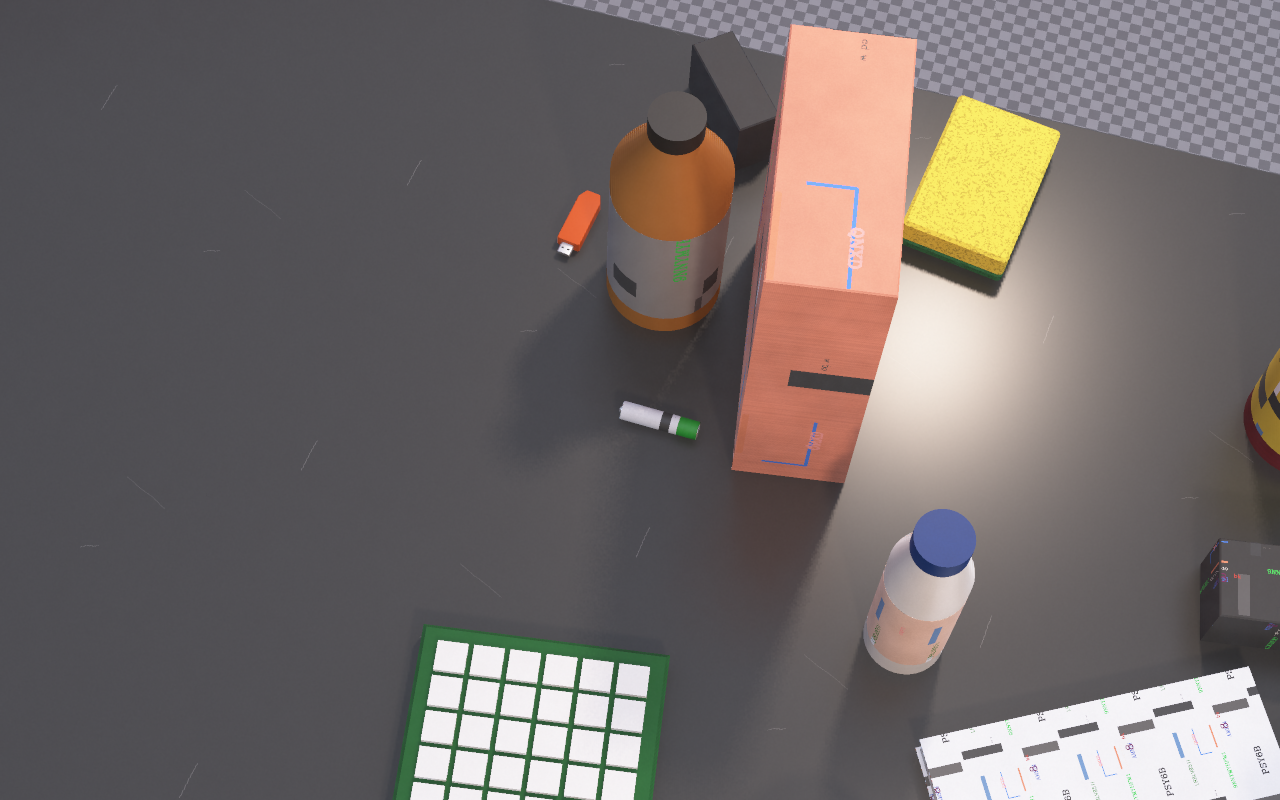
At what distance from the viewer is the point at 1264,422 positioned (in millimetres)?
1168

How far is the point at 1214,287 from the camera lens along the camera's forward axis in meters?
1.236

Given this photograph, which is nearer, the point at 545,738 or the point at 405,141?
the point at 545,738

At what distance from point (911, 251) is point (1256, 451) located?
0.224m

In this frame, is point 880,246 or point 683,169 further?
point 683,169

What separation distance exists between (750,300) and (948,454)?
0.459ft

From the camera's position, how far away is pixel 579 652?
111.1 centimetres

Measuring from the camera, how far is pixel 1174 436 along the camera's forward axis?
119.3 cm

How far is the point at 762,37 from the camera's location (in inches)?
87.17

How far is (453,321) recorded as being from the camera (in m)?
1.210

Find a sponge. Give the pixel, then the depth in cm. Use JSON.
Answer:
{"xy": [979, 187], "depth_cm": 123.2}

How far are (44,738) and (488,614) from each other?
23.6cm

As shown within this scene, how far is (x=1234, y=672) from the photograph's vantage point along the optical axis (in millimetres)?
1116

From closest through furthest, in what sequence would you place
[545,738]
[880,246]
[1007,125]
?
[880,246], [545,738], [1007,125]

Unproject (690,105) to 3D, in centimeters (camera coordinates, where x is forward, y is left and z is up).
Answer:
(107.7, -2.5, 14.9)

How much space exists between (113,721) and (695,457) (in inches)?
13.36

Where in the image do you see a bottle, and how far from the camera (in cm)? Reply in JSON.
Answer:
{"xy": [668, 216], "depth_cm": 110.3}

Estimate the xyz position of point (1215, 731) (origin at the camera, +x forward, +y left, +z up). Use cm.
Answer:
(110.2, -29.7, -17.1)

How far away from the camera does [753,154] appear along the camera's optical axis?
125.1 cm
